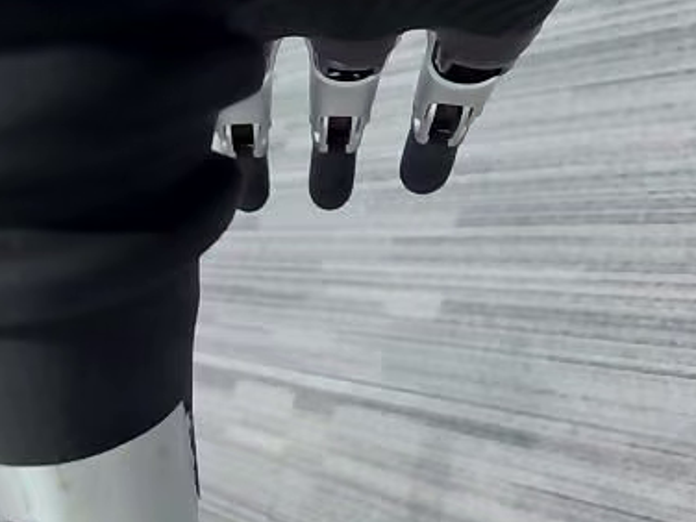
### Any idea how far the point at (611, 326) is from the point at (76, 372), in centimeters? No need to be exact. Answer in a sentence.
My estimate is 66 cm.

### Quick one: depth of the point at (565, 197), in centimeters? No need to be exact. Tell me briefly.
Around 71 cm.

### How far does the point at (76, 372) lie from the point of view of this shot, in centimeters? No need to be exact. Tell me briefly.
Approximately 6 cm.

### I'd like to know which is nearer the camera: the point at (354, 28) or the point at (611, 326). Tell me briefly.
the point at (354, 28)

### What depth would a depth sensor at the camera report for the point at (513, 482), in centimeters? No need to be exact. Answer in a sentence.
I'd say 63 cm.

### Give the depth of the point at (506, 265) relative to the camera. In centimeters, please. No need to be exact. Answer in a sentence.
It's roughly 71 cm from the lens.

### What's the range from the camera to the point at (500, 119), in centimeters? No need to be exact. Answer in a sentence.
It's roughly 78 cm from the lens.

